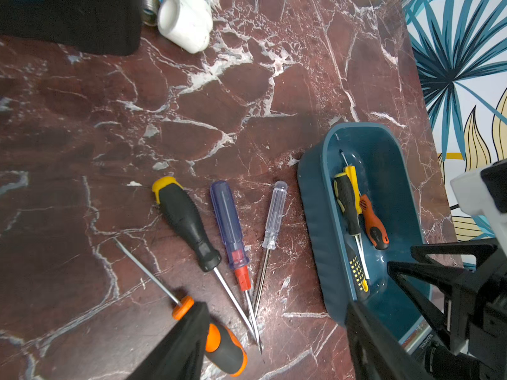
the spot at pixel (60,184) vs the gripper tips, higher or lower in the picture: higher
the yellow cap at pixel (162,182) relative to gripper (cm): left by 10 / up by 1 / forward by 10
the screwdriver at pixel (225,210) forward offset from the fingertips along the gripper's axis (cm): 12
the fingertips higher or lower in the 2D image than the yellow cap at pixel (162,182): lower
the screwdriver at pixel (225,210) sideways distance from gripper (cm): left by 5
